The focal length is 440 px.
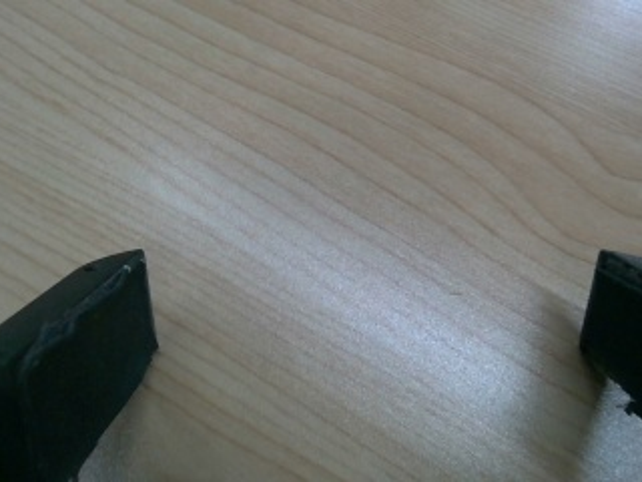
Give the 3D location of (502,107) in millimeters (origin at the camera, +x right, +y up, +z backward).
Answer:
(53, 39, -127)

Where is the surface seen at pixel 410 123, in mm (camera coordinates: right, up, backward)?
(26, 34, -125)

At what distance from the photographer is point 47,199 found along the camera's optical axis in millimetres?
116

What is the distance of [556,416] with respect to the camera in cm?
9.2

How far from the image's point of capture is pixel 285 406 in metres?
0.09

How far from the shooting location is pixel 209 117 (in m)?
0.13

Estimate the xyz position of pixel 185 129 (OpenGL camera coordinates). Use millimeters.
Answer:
(-39, 32, -125)

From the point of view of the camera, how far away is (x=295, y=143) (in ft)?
0.40

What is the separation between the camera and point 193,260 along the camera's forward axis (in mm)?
109

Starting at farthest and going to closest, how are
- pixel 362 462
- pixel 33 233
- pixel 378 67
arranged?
pixel 378 67
pixel 33 233
pixel 362 462

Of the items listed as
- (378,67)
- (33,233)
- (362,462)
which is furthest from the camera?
(378,67)

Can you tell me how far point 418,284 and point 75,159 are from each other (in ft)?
0.33

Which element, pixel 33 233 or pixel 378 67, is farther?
pixel 378 67

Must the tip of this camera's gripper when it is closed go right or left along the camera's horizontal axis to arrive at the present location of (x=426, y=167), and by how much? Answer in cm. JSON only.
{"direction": "right", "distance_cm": 1.8}

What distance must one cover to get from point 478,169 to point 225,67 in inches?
3.23

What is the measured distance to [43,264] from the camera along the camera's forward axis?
109mm

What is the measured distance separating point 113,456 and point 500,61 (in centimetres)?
14.8

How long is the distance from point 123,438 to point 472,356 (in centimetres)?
7.7

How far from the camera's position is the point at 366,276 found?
10.6cm

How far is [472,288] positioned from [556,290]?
20 millimetres

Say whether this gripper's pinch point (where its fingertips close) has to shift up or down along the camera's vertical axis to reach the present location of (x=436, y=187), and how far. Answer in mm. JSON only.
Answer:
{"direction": "up", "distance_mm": 21}

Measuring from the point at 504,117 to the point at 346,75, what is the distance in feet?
0.16

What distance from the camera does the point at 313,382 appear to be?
0.10 metres

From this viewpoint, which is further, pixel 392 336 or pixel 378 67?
pixel 378 67

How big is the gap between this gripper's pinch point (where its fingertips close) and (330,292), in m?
0.01

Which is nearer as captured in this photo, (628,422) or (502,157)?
(628,422)

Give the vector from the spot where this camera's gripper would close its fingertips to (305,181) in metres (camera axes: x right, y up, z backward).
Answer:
(-0.015, 0.022, -0.005)
